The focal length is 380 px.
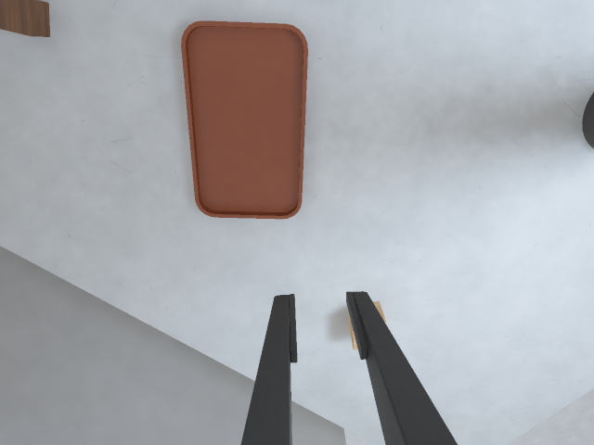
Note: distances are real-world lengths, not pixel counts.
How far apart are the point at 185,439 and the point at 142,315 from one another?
1.010 feet

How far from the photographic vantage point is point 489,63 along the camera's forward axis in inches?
13.73

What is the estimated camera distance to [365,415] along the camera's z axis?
1.816ft

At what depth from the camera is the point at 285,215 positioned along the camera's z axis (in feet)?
1.31

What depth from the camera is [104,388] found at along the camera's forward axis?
0.62m

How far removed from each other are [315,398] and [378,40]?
0.46 m

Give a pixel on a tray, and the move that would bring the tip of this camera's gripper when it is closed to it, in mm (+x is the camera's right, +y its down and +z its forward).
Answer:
(246, 117), offset (-58, -132, 215)

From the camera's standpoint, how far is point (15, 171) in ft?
1.27

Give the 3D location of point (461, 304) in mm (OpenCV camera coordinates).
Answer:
(205, 102, 468)

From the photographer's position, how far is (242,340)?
0.49 meters

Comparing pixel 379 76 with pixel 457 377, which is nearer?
pixel 379 76

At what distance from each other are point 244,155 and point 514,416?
546 millimetres

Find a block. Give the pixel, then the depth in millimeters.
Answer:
[25,17], 305 millimeters

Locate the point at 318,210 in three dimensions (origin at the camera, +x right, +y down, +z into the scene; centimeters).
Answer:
(2.4, -1.3, 41.1)

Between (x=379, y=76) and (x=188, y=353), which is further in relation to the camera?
(x=188, y=353)

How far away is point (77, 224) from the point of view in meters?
0.41

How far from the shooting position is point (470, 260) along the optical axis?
440mm

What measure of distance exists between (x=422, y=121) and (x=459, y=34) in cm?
8.0

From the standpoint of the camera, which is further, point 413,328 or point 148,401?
point 148,401
